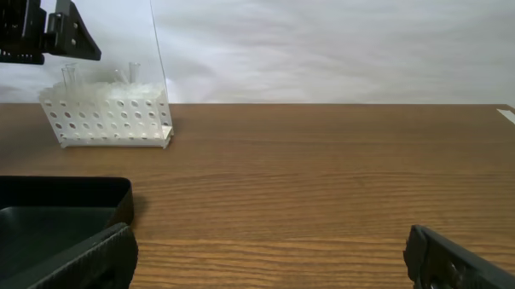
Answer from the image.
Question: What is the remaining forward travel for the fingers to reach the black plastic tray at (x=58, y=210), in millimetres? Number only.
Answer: 189

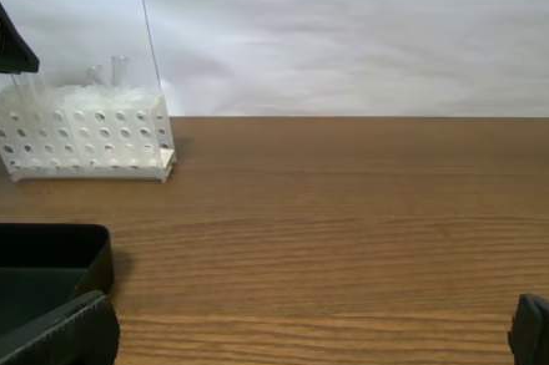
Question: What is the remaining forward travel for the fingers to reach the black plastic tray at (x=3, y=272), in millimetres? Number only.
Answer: 189

